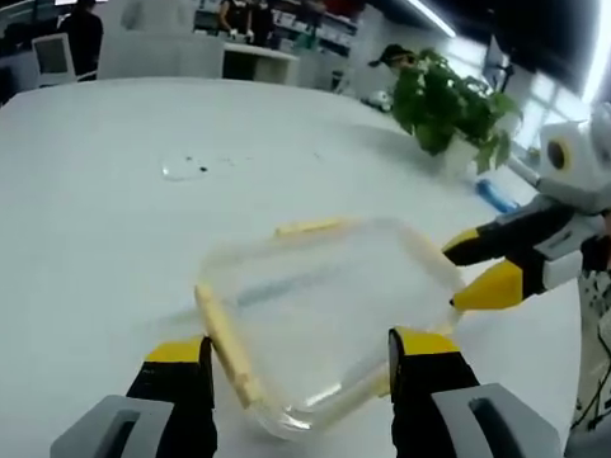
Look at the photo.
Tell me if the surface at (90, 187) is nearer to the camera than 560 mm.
Yes
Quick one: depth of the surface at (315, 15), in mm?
Approximately 2602 mm
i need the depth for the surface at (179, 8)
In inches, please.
Approximately 45.5 in
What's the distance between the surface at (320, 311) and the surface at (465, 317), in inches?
Approximately 7.3 in
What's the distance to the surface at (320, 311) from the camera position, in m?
Approximately 0.192 m
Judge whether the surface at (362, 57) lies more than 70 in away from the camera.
Yes
